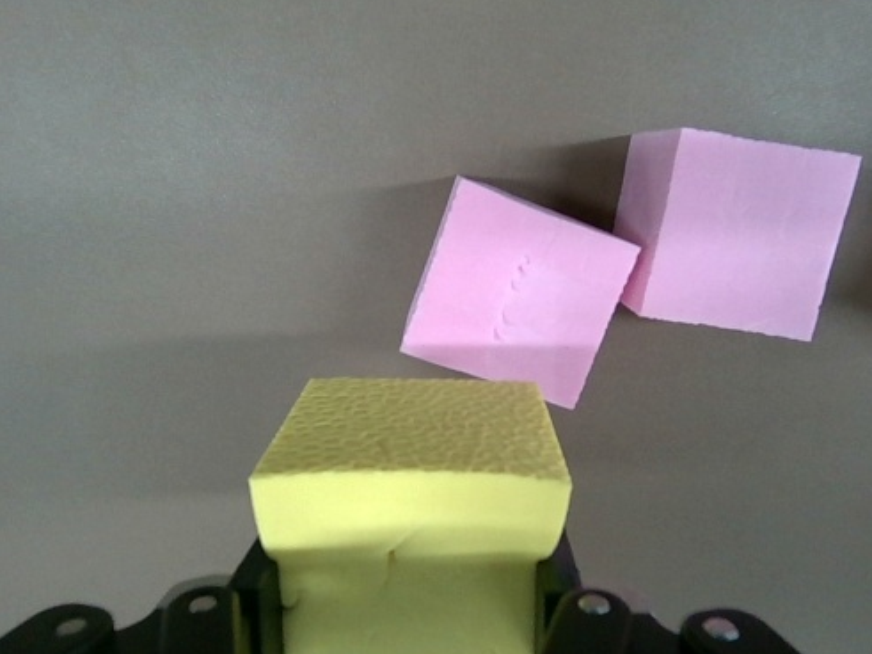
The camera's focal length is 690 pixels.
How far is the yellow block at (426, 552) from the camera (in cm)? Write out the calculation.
Real span ≈ 5.4 cm
Opposite edges: (270, 552), (549, 552)
Apparent span = 549 - 270 = 279 px
Distance from the camera = focal length * real span / apparent span = 690 * 5.4 / 279 = 13.4 cm
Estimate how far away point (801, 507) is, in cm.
31.1
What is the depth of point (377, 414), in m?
0.16
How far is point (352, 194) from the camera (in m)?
0.28
